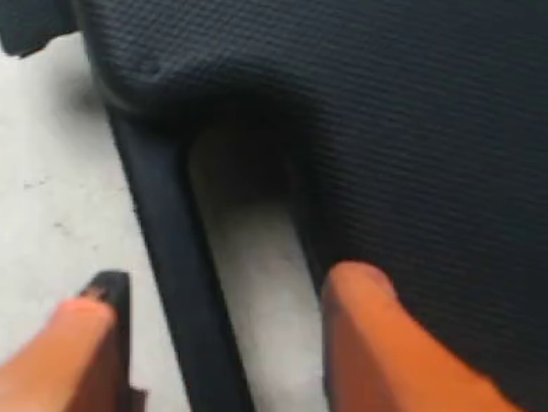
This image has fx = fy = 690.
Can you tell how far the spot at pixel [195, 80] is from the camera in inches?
I'd say 5.4 inches.
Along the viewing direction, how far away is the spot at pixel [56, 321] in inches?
Looks like 3.7 inches.
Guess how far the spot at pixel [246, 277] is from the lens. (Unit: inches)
The camera is 7.9 inches from the spot at pixel [246, 277].
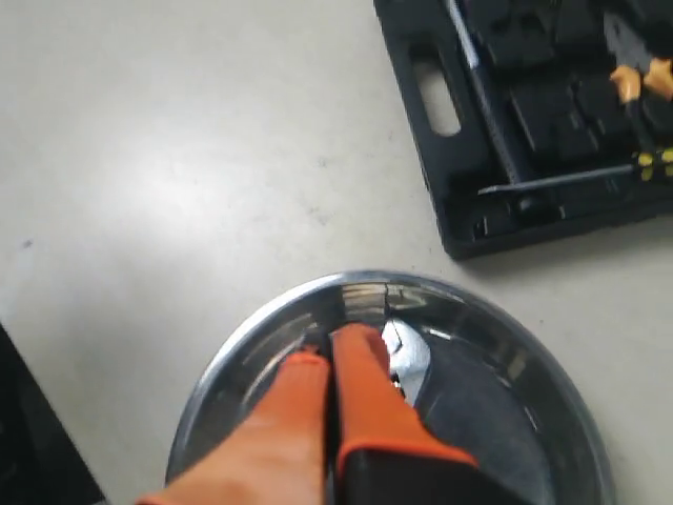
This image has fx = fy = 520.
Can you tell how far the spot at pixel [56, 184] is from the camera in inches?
I'd say 18.6 inches.
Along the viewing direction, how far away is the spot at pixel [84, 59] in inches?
Looks like 21.7 inches.
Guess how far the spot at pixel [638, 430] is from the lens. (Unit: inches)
The camera is 11.8 inches from the spot at pixel [638, 430].
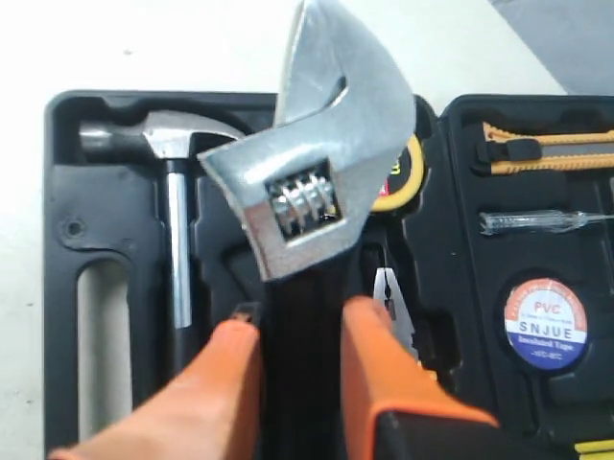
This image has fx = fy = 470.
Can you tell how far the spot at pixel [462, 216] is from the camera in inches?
I'd say 10.2 inches.
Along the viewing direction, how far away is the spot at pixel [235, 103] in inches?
Looks like 10.1 inches.
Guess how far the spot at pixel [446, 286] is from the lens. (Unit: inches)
The camera is 9.8 inches from the spot at pixel [446, 286].
